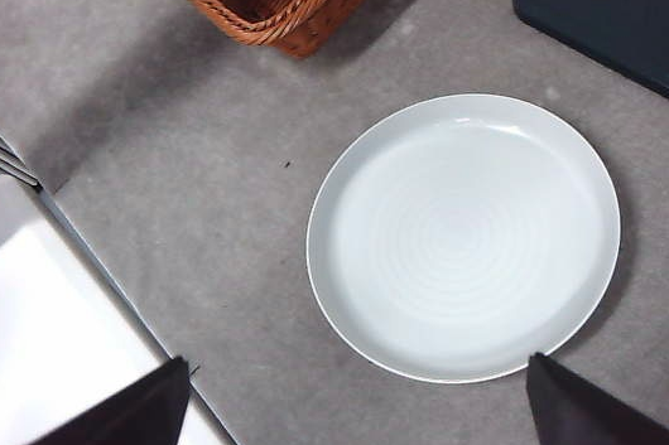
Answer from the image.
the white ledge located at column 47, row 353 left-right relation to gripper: left
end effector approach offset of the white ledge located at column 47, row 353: 26.5 centimetres
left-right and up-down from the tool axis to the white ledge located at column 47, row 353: 23.4 centimetres left, 16.6 centimetres down
